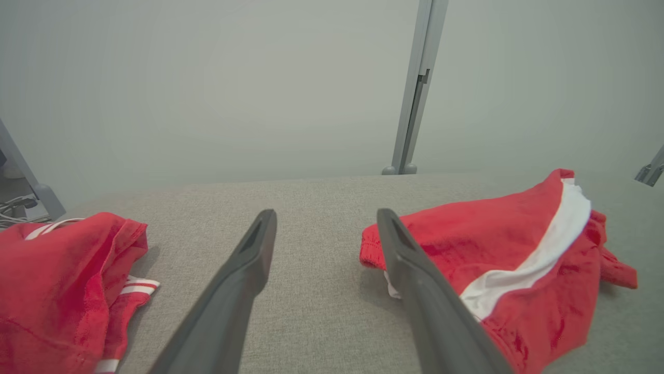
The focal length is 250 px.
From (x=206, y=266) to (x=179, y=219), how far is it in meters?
0.11

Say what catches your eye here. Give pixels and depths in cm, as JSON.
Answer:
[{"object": "post", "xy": [415, 93], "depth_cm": 67.0}, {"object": "wall", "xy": [207, 78], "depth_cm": 56.6}]

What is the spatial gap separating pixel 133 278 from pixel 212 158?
1.583 feet

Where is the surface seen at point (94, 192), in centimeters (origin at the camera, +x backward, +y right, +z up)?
(-66.2, -64.7, 1.5)

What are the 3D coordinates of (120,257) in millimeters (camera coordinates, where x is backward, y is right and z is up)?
(-212, -184, -52)

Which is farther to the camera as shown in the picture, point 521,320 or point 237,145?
point 237,145

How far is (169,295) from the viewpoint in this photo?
0.23 metres

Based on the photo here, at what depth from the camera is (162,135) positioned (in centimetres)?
61.5

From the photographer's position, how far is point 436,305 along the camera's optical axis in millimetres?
65

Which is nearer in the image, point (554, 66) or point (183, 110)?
point (183, 110)

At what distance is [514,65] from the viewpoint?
65.3cm

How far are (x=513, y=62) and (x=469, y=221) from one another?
0.67 meters

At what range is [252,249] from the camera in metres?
0.08

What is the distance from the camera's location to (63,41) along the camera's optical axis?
0.48m

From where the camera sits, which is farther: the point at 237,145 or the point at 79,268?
the point at 237,145

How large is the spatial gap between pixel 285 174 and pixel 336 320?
0.56 meters

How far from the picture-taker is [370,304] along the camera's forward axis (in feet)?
0.73

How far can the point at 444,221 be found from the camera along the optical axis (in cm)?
22.1
